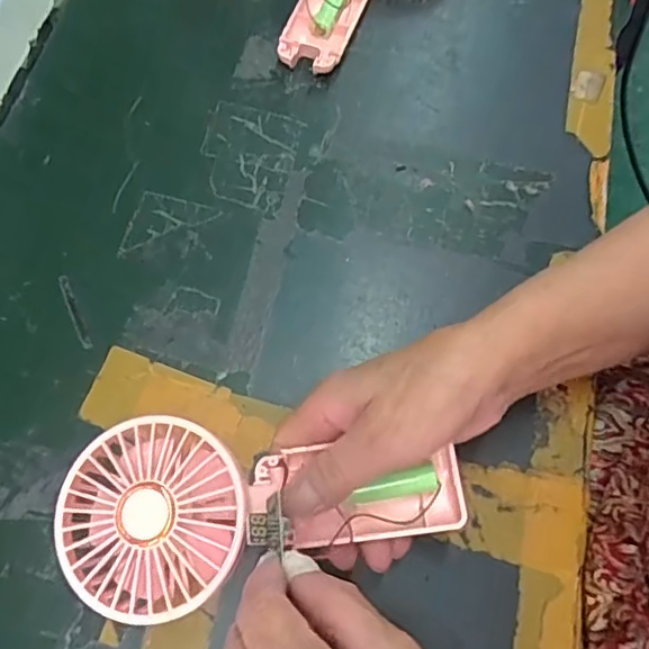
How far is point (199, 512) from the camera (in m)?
0.28
